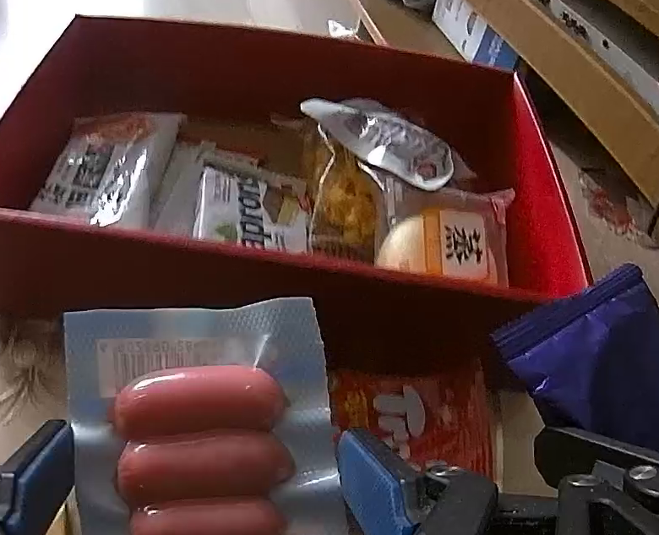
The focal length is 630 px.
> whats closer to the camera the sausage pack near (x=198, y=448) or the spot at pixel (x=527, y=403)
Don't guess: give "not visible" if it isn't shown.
the sausage pack near (x=198, y=448)
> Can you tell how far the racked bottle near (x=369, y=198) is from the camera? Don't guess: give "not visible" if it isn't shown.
not visible
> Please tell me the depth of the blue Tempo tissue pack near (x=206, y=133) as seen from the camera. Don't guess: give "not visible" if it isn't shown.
not visible
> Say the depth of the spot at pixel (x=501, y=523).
approx. 96mm
